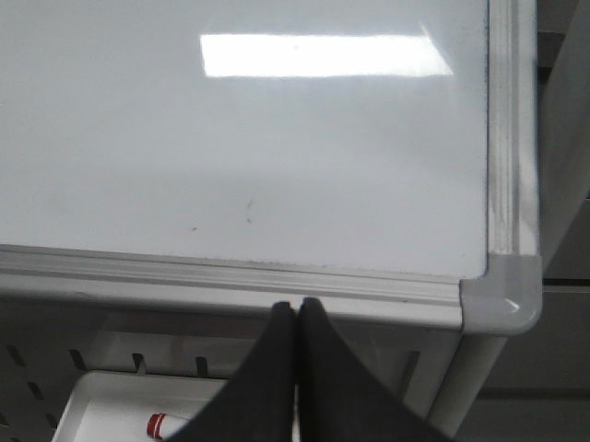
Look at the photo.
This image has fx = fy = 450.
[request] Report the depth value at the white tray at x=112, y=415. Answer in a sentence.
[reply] In camera coordinates, the white tray at x=112, y=415 has a depth of 11.6 inches.
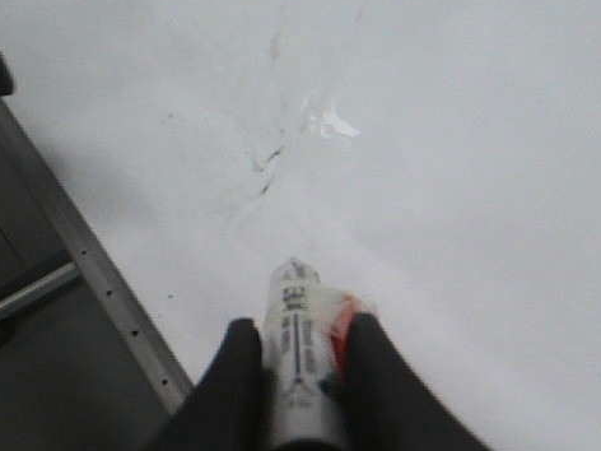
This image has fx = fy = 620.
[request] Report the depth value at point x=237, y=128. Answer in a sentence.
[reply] In camera coordinates, point x=237, y=128 has a depth of 11.5 inches.
